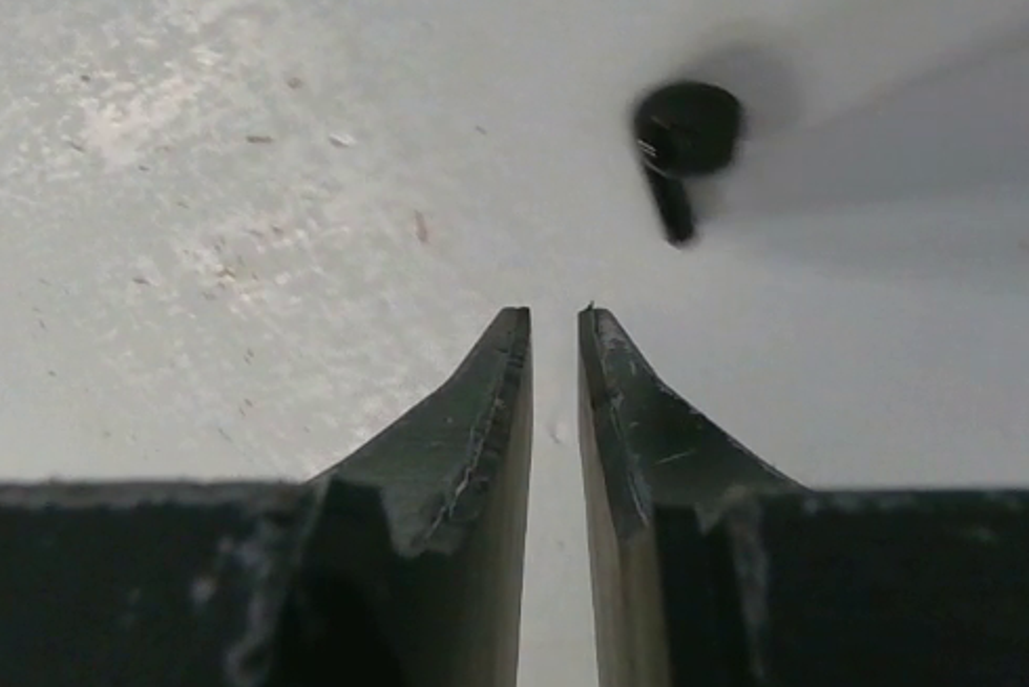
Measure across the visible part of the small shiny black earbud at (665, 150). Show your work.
Real size ≈ 1.4 cm
Endpoints: (635, 135), (712, 174)
Size in the image = √((712 - 635)² + (174 - 135)²) = 86 px
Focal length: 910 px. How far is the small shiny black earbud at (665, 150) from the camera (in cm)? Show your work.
Depth = focal length × real size / size in the image = 910 × 1.4 / 86 = 14.8 cm
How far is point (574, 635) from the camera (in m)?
0.232
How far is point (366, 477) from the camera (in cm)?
7.8
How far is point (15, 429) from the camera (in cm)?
27.6
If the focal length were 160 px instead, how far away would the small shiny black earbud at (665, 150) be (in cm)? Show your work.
Depth = focal length × real size / size in the image = 160 × 1.4 / 86 = 2.6 cm
